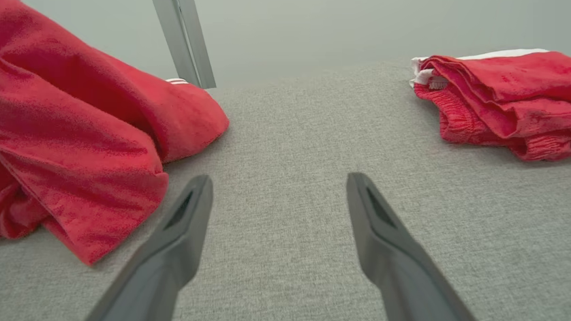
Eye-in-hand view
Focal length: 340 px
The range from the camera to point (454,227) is 0.208 metres.
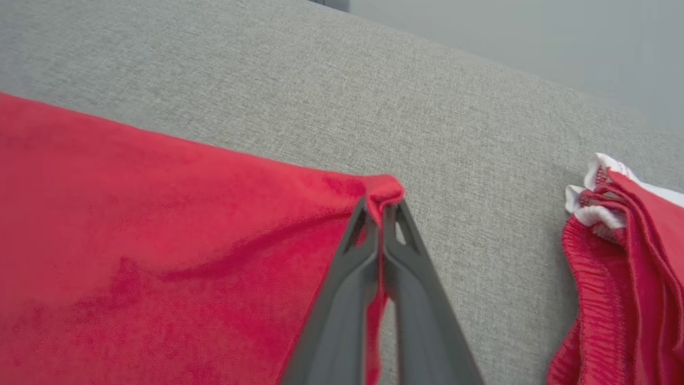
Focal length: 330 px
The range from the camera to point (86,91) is 0.177 metres.
